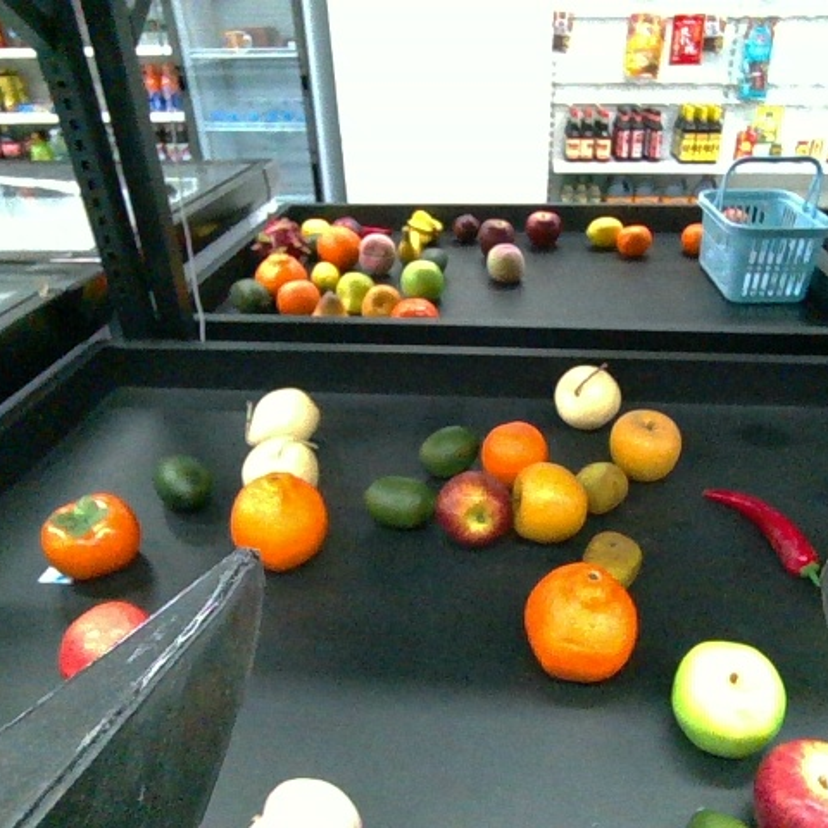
Input: Is the width of the red apple near (473, 508) above 2 inches? Write 1 for yes and 0 for no.
Output: 1
Input: Give the depth of the black shelf near (449, 692) relative to the camera. Measure in inches.
Output: 23.1 inches
Input: What's the distance to the yellow lemon-like fruit near (549, 501) from the camera position? Measure in inches.
Output: 28.4 inches
Input: Along the viewing direction, how far away is the red apple near (473, 508)? Measure in inches.
Output: 28.2 inches
